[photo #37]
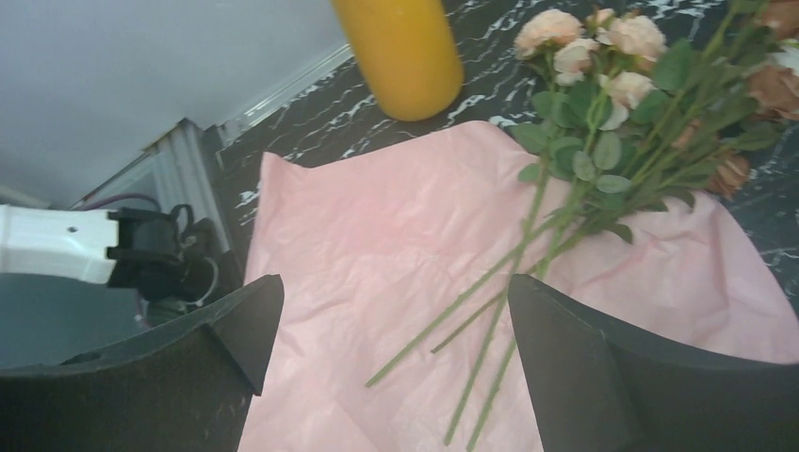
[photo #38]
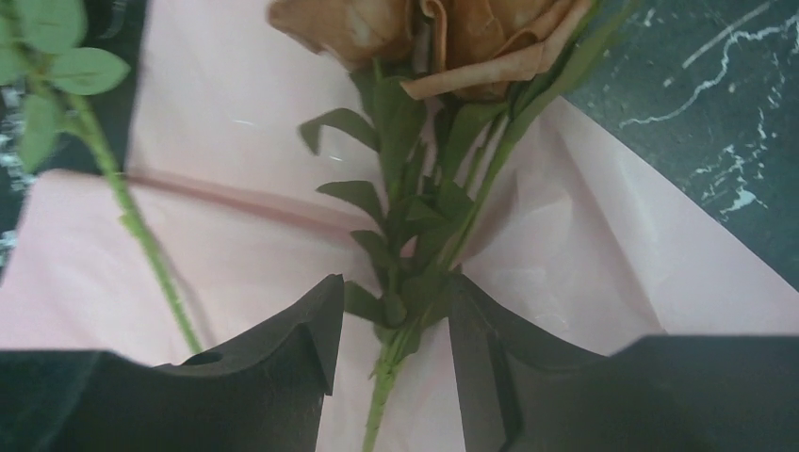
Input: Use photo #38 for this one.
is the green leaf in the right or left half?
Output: left
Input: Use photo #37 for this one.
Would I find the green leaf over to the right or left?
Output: right
